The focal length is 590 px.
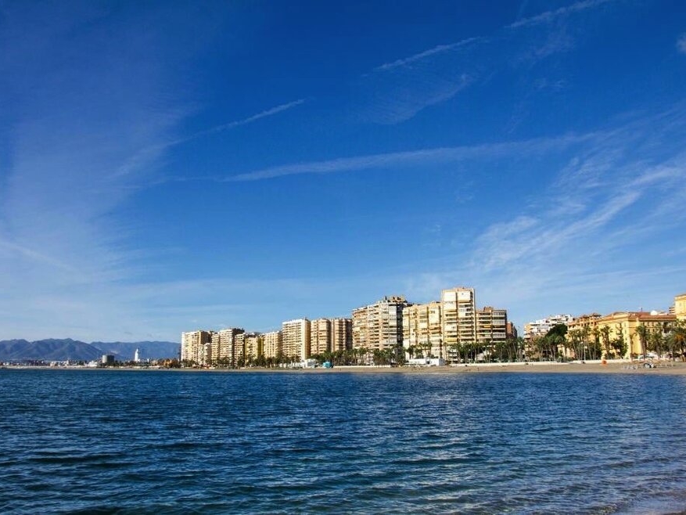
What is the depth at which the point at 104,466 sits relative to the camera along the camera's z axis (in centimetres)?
2533

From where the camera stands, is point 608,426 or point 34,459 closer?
point 34,459

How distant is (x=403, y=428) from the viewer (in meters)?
38.0

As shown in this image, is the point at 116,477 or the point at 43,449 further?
the point at 43,449

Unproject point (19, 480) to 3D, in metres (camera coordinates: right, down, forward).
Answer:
(-12.56, 8.70, 22.58)

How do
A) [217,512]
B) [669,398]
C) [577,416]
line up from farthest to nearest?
[669,398] > [577,416] > [217,512]

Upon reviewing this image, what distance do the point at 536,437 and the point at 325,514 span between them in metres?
18.9

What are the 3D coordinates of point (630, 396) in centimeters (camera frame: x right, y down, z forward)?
(2986, 1446, 6109)

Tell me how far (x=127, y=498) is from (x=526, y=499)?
13188mm

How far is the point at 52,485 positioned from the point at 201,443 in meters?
11.3

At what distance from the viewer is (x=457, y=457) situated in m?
26.4

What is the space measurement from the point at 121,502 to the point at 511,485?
13245mm

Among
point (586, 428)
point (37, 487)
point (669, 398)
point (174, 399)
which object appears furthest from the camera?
point (174, 399)

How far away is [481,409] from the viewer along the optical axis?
51.3 meters

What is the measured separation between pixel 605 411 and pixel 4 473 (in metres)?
41.6

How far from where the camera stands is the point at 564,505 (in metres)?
17.5

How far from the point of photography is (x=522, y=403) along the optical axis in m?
57.4

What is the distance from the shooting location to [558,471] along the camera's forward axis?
891 inches

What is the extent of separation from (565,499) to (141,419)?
3588 cm

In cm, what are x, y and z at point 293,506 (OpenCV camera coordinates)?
(-154, 778, 1821)

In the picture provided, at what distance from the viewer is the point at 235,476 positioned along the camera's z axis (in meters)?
23.2

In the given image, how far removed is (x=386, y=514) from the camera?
17027 millimetres

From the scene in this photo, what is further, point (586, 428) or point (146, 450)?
point (586, 428)
